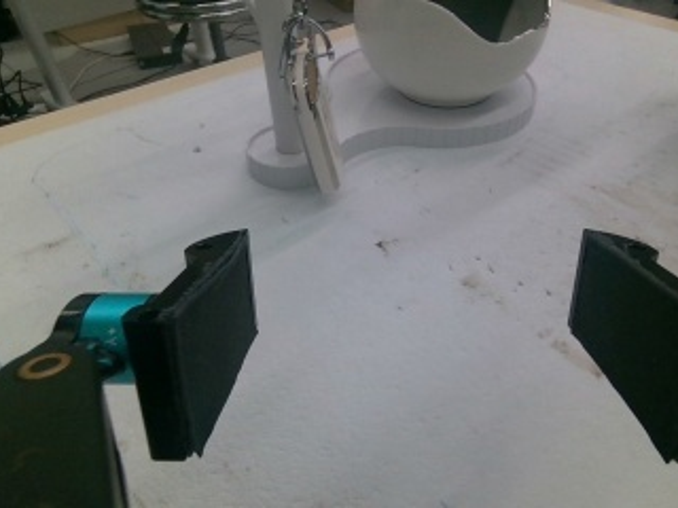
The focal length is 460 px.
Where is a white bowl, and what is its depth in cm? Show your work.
Position in the image: (433, 58)
Edges: (363, 52), (537, 52)
Size in the image = 537 - 363 = 174 px
True size ~ 11.6 cm
Distance from the camera = focal length * true size / size in the image = 460 * 11.6 / 174 = 30.7 cm
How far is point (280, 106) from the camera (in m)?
0.27
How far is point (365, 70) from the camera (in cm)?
38.4
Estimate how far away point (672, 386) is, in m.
0.07
